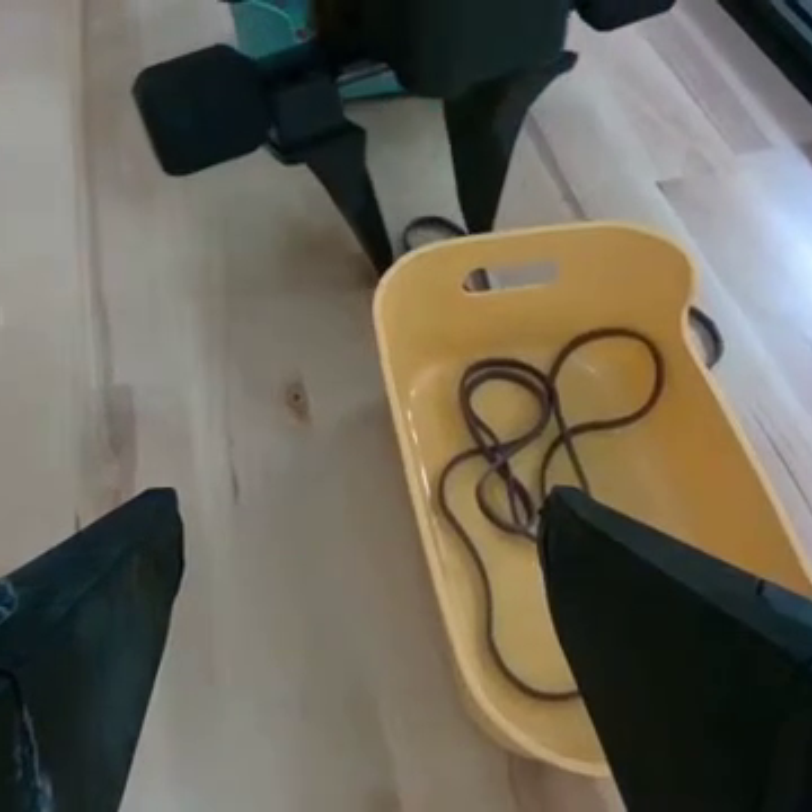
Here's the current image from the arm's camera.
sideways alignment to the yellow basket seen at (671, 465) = Right 11.0 cm.
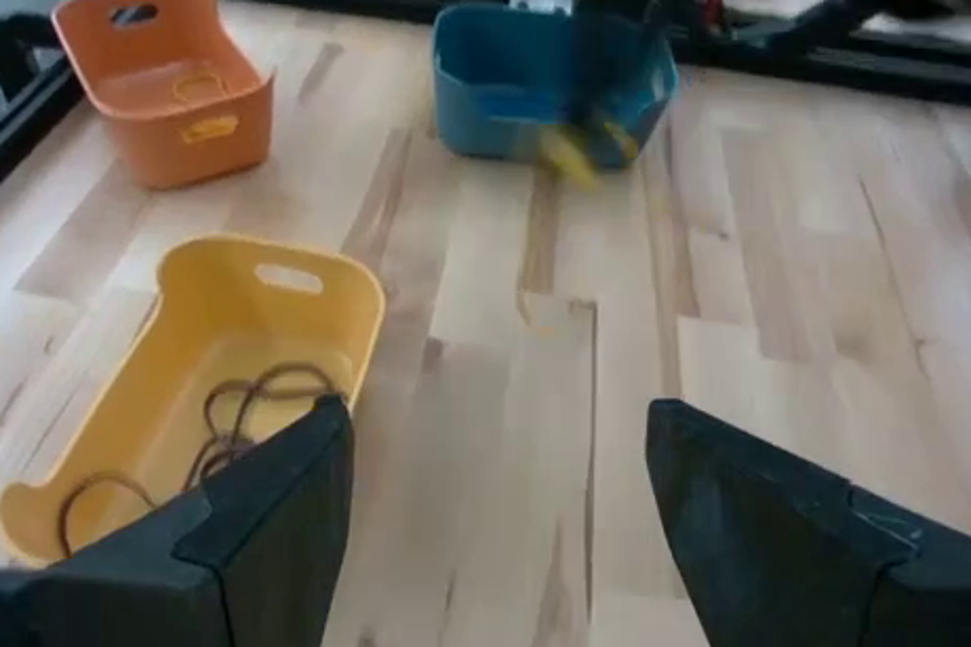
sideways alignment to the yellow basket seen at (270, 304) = Left 9.3 cm.
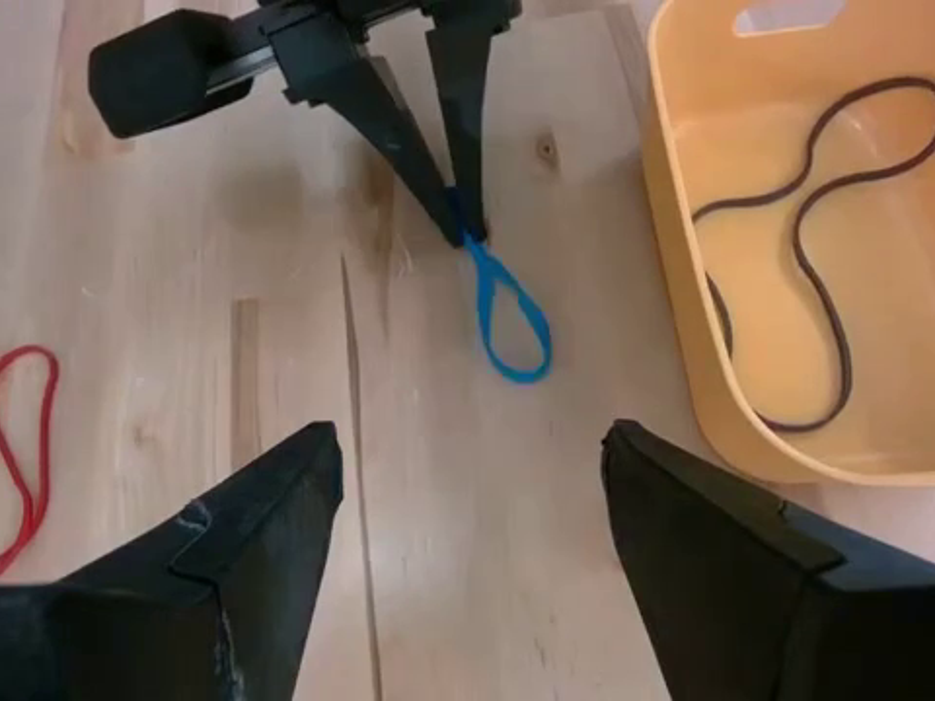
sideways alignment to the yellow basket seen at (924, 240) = Right 15.4 cm.
